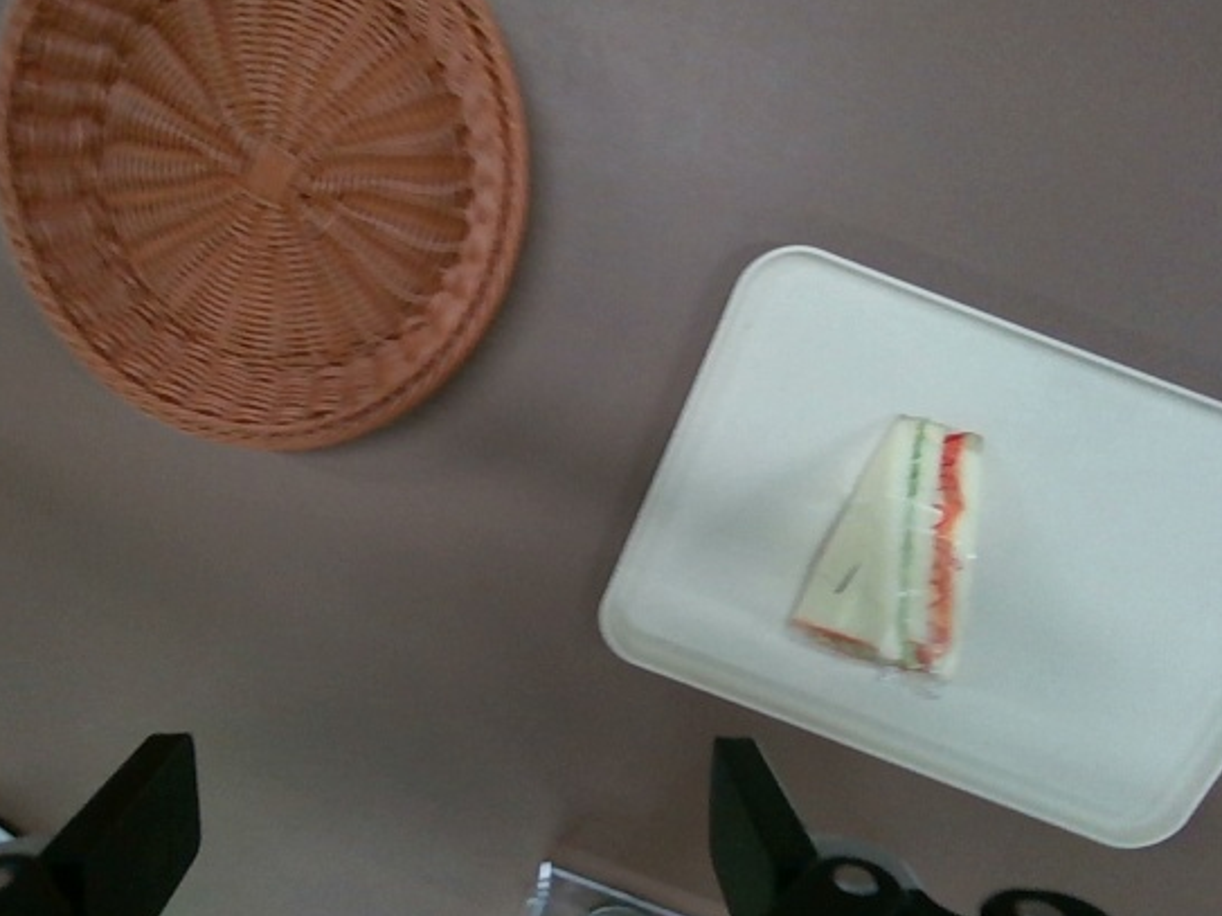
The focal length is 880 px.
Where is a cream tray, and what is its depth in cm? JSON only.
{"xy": [1106, 685], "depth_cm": 51.6}
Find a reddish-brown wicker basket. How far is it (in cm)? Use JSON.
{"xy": [262, 165], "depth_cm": 48.9}
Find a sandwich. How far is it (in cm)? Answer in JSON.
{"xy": [901, 548], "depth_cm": 44.0}
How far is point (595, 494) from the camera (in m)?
0.526
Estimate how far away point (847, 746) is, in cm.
54.6
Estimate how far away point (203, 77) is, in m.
0.482
